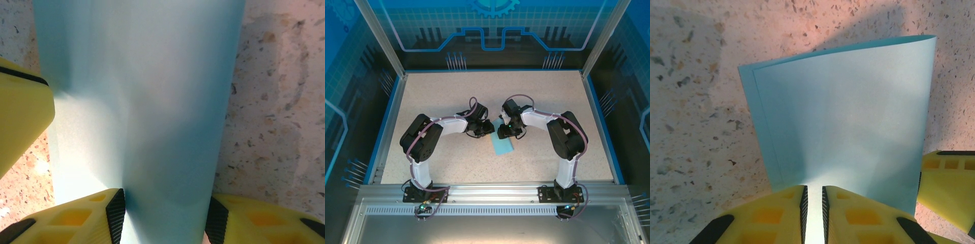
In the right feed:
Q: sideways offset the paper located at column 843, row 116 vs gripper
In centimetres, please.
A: Right by 1.4 cm.
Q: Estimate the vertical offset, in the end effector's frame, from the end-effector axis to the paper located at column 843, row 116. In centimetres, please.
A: Up by 3.0 cm.
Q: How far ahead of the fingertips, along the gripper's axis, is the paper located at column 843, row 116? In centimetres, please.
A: 2.3 cm.
